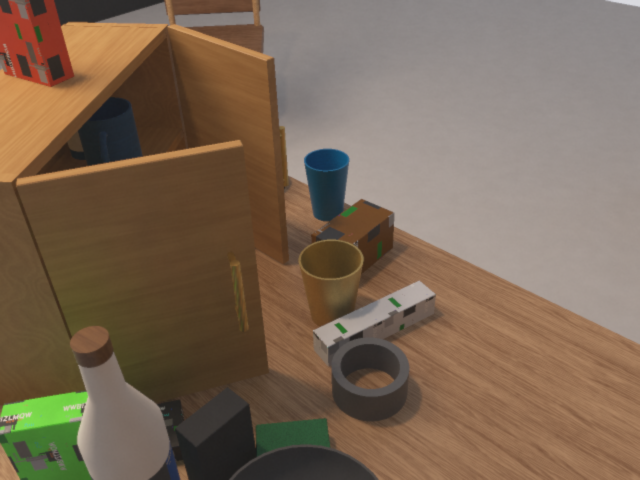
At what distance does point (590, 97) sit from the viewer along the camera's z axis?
3240 mm

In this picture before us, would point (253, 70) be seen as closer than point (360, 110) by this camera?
Yes

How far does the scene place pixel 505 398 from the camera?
0.822 meters

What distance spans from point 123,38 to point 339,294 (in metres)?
0.488

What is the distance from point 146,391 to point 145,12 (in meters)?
4.332

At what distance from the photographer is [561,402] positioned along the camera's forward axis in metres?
0.814

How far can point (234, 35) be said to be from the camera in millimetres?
2782

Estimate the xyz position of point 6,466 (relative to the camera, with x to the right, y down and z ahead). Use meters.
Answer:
(-0.377, 0.272, 0.762)

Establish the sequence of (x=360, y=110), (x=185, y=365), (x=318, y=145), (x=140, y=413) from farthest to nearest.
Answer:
(x=360, y=110) → (x=318, y=145) → (x=185, y=365) → (x=140, y=413)

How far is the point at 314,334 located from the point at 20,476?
15.41 inches

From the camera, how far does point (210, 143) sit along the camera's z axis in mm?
1034

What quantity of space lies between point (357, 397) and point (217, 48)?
1.705ft

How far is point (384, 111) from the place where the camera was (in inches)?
125.14

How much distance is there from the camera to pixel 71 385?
31.03 inches

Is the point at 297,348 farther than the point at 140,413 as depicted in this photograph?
Yes

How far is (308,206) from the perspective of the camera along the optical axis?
46.92 inches

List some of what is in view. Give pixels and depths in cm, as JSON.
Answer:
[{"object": "cup", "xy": [327, 182], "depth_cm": 109.0}]

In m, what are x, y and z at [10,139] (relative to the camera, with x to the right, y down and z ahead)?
(-0.332, -0.108, 0.680)
